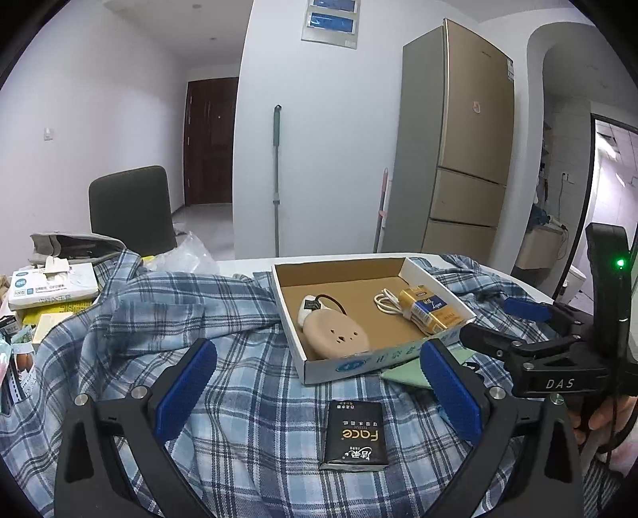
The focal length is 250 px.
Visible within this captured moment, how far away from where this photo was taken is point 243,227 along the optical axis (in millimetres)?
1371

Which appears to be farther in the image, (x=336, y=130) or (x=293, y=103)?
(x=336, y=130)

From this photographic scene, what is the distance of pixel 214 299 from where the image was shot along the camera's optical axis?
0.274 metres

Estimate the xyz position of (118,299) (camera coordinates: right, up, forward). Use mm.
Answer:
(-204, -30, 187)

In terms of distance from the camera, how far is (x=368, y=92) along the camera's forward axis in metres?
1.122

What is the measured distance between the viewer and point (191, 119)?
2932 millimetres

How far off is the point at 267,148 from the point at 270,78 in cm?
42.1

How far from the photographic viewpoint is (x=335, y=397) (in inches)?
8.32

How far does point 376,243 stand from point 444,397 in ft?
3.901

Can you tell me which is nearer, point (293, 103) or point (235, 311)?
point (235, 311)

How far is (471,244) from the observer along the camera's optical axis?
1.133m

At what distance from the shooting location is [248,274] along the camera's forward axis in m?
0.415

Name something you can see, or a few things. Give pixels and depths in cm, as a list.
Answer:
- plaid shirt (239,359): 24.1 cm

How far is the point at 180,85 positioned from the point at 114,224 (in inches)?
128.96

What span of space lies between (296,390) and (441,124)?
113.6 cm

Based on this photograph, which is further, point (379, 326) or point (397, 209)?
point (397, 209)

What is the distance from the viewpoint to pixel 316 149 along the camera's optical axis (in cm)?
124.3

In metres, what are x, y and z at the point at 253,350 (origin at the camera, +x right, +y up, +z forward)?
(-0.072, -0.089, 0.252)
